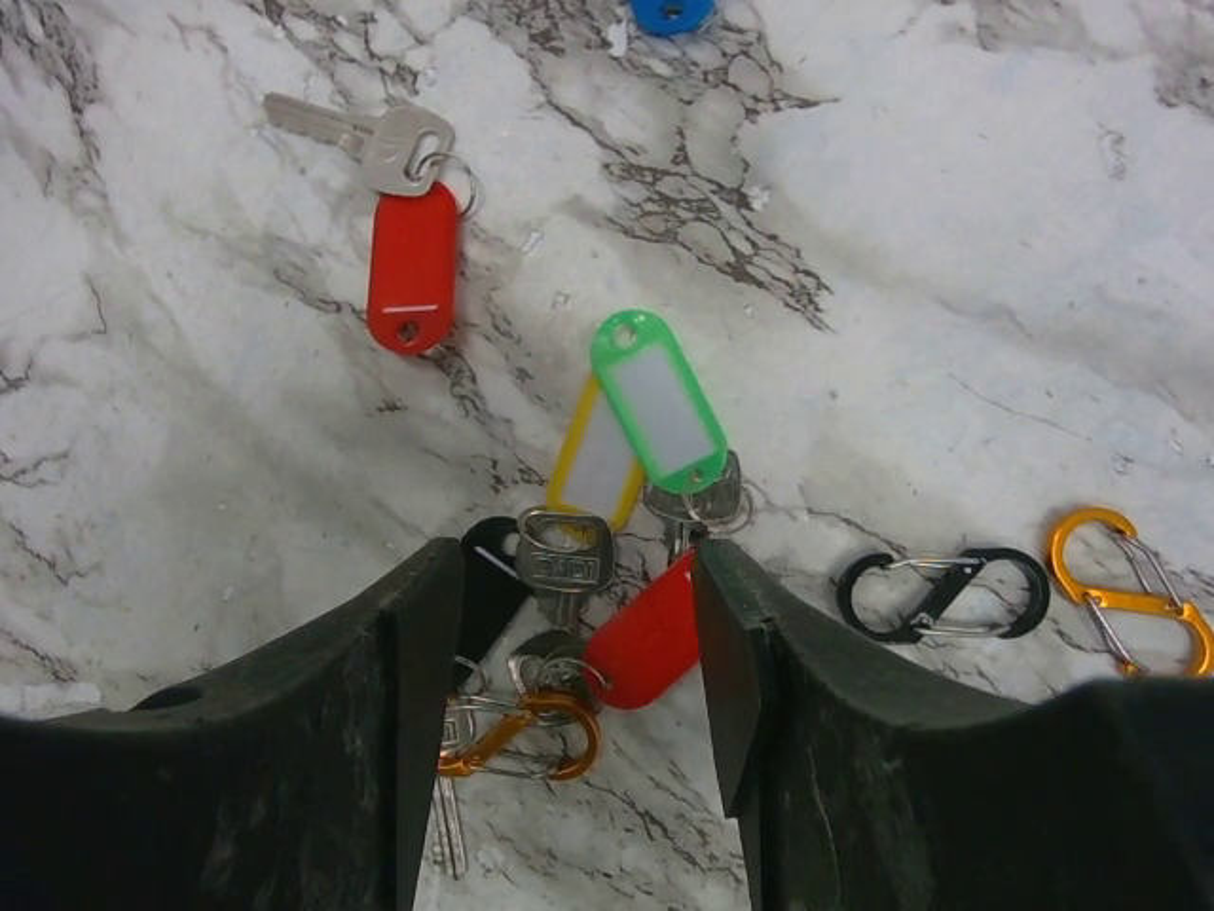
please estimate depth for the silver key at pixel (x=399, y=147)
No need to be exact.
19 centimeters

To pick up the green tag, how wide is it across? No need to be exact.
2 centimeters

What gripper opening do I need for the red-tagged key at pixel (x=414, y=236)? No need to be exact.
2 centimeters

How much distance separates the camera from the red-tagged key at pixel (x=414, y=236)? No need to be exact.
19 centimeters

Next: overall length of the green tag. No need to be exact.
5 centimeters

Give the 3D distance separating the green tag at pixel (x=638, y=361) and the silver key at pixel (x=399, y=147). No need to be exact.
8 centimeters

